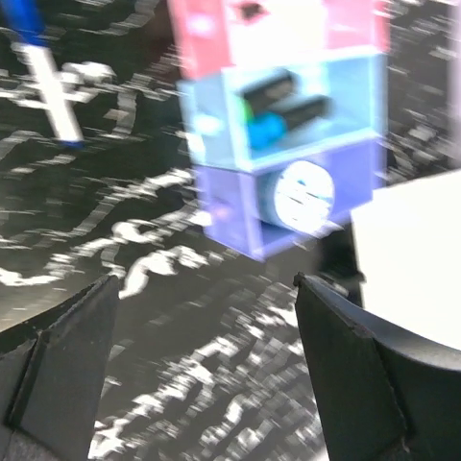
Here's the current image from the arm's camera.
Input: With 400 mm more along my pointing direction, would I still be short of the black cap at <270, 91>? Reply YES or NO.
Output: NO
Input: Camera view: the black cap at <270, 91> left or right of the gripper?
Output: right
